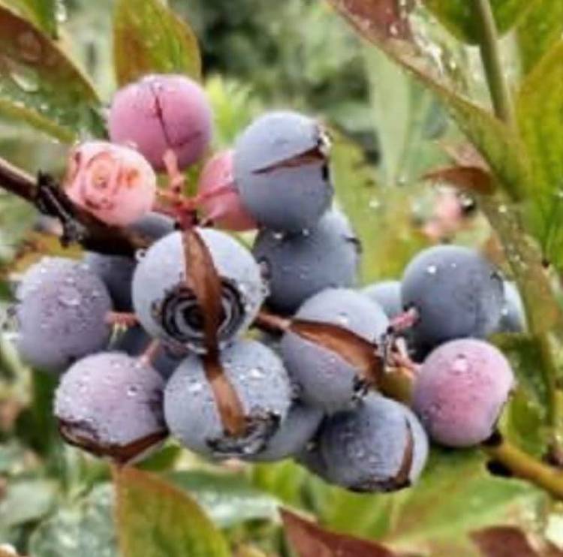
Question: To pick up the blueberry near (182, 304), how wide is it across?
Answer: My estimate is 1.4 centimeters.

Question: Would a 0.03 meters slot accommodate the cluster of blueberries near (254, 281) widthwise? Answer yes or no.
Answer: no

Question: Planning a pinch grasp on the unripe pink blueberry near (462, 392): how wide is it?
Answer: 1.1 centimeters wide.

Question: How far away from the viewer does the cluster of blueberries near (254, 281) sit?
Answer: Looks like 30.1 centimeters.

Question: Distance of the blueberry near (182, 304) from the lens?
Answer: Depth: 30.0 centimeters.

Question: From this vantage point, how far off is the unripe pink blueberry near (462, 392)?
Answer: Approximately 32.5 centimeters.

